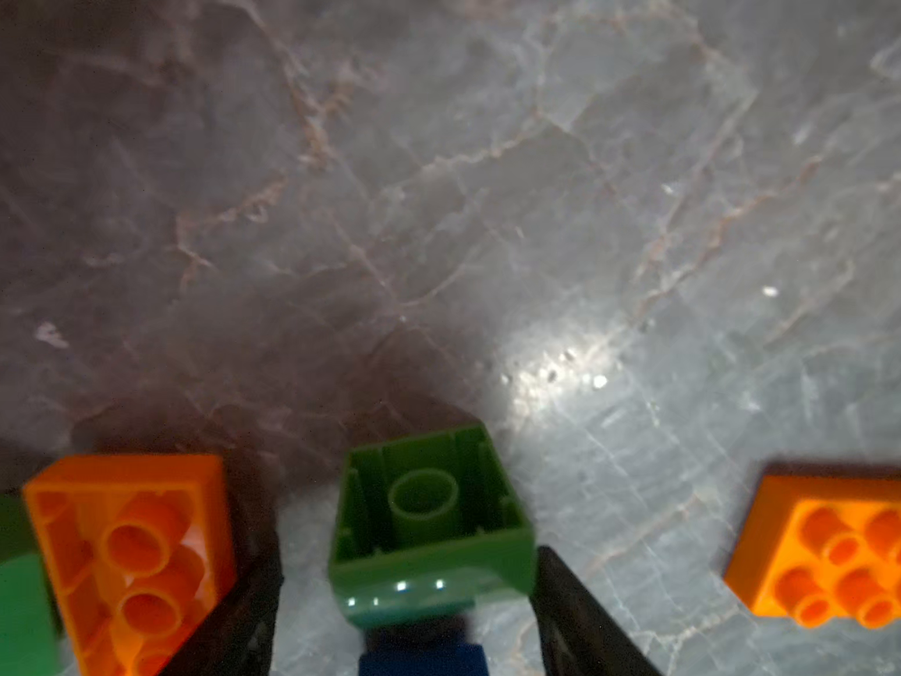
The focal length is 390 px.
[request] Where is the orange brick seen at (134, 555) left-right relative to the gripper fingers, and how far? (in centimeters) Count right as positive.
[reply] -5.4
